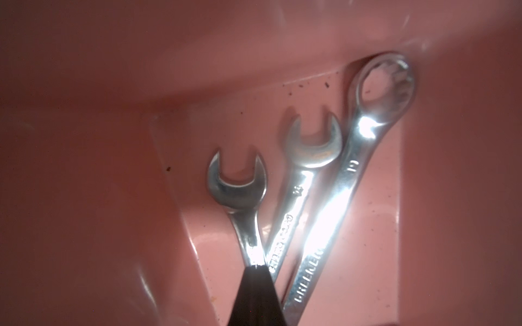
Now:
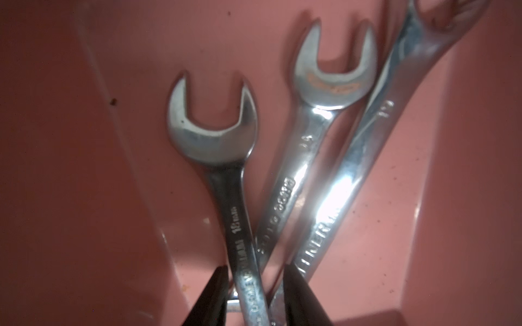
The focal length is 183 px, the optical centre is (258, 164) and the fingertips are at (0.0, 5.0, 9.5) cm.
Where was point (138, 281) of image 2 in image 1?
[178, 293]
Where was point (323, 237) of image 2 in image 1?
[318, 258]
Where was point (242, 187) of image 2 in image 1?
[256, 223]
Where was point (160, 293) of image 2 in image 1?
[193, 303]
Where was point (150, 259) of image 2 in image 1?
[189, 275]
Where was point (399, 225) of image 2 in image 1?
[384, 248]
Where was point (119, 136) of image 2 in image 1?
[171, 189]
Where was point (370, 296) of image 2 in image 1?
[368, 310]
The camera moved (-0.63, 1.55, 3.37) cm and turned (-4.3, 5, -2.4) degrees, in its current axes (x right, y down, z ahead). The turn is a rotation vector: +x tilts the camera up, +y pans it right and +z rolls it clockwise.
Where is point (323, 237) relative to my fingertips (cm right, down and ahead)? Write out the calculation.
Same point in image 1: (318, 258)
Lens distortion: small
With the camera's turn undone = (318, 258) rotated by (4.3, -5, 2.4) degrees = (296, 241)
Parallax in x = 296 - 323 = -27 px
Pixels from centre = 296 - 258 = 38 px
Depth = (focal length * move right - pixels from centre * move ahead) / parallax = (183 * (-0.63) - 38 * 3.37) / (-27) = (-115.29 - 128.06) / (-27) = -243.35 / (-27) = 9.0 cm
Right of the camera: about 3.2 cm
Down from the camera: about 3.4 cm
Offset = (right, down, depth) - fingertips = (3.2, 3.4, 9.0) - (0.0, 5.0, 9.5) = (3.2, -1.6, -0.5) cm
Is that point where the fingertips would close? maybe
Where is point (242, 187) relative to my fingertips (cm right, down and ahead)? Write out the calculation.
Same point in image 1: (256, 223)
Lens distortion: small, but non-square pixels can throw off triangulation
Estimated depth: about 8.0 cm
Right of the camera = (x - centre x) * depth / focal length = (242 - 258) * 8.0 / 183 = -0.7 cm
Down from the camera = (y - centre y) * depth / focal length = (187 - 164) * 8.0 / 183 = 1.0 cm
Offset = (right, down, depth) - fingertips = (-0.7, 1.0, 8.0) - (0.0, 5.0, 9.5) = (-0.7, -4.0, -1.5) cm
Is that point where the fingertips would close? no
